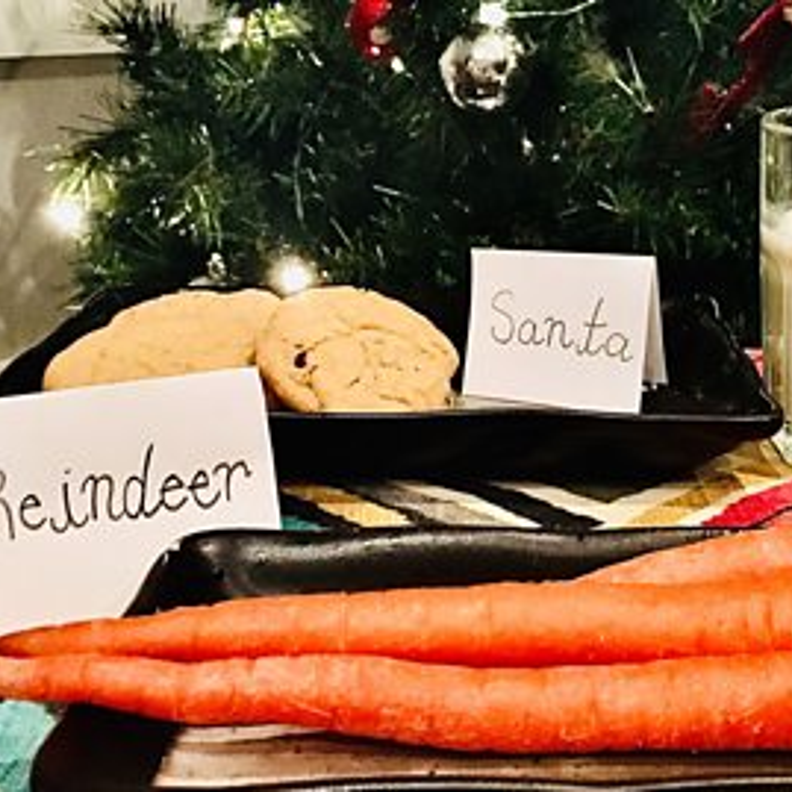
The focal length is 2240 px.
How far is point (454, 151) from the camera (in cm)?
68.4
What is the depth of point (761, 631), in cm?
45.6
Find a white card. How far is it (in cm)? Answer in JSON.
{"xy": [95, 490], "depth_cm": 49.8}
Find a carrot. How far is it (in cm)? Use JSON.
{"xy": [693, 613], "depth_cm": 45.7}
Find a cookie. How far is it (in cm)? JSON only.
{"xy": [166, 340], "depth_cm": 57.8}
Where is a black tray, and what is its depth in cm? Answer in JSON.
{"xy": [507, 434], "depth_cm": 55.9}
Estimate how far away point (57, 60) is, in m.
0.854
